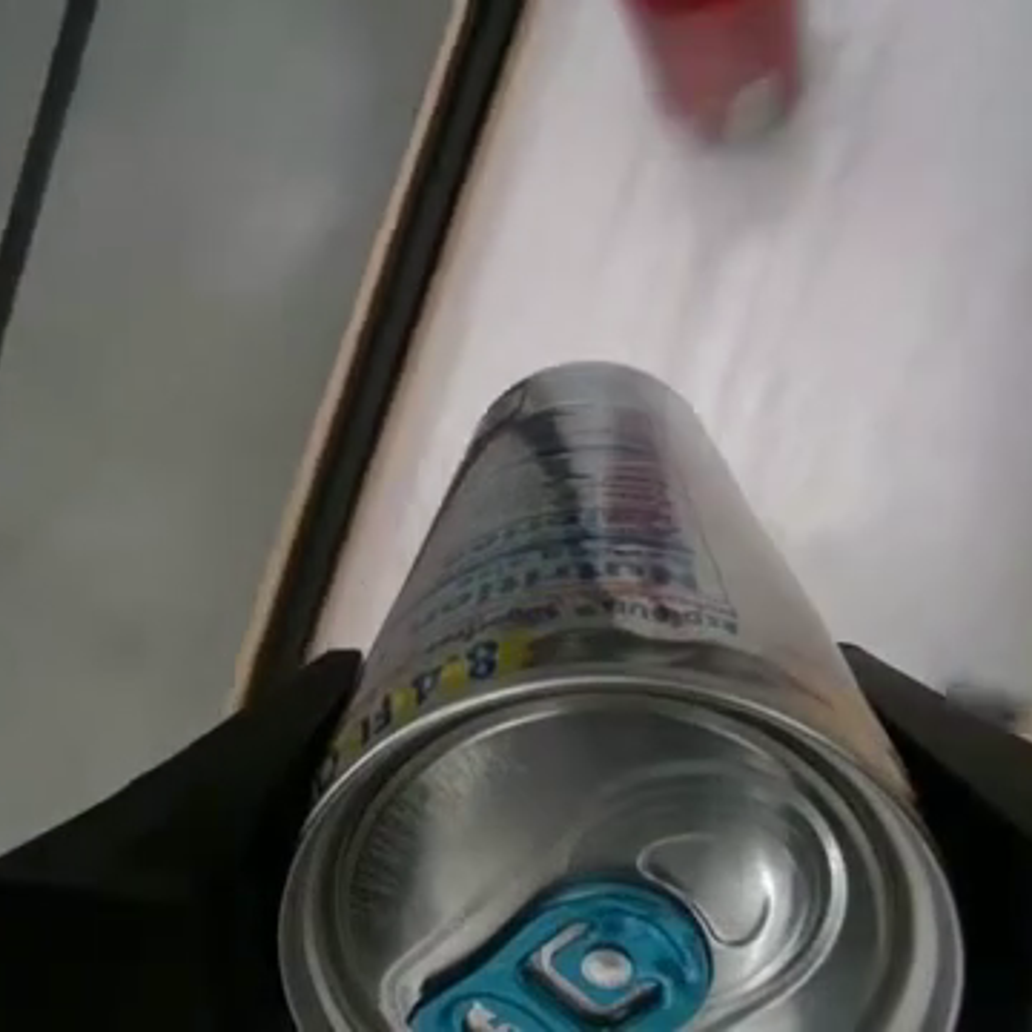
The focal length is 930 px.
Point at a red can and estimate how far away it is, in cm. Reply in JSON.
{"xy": [720, 58], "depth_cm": 32.6}
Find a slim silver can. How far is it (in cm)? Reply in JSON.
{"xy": [623, 715], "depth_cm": 7.2}
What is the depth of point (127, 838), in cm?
6.3
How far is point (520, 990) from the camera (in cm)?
7.4
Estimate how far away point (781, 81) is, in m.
0.36
